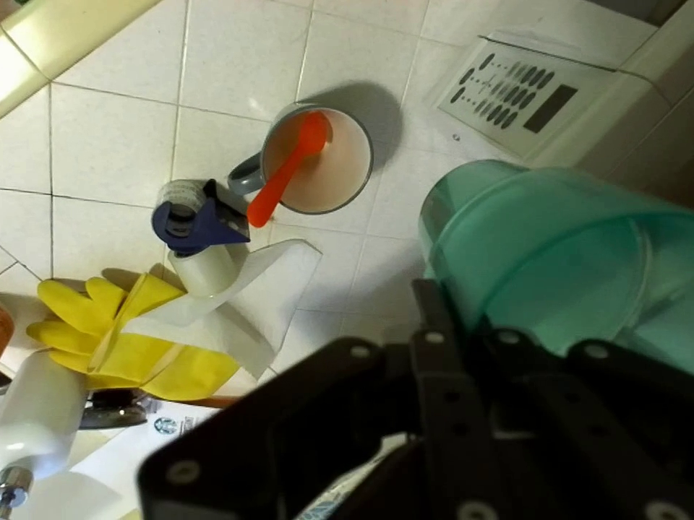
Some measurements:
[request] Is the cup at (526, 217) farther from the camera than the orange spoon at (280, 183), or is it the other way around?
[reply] orange spoon
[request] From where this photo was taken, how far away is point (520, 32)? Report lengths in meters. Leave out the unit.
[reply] 0.426
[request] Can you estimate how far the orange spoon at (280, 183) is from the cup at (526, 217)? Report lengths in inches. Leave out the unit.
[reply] 13.1
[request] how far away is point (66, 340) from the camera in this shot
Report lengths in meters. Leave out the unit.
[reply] 0.546
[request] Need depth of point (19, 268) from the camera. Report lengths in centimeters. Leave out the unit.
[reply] 54.0
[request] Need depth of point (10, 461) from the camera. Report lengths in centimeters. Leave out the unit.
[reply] 47.8
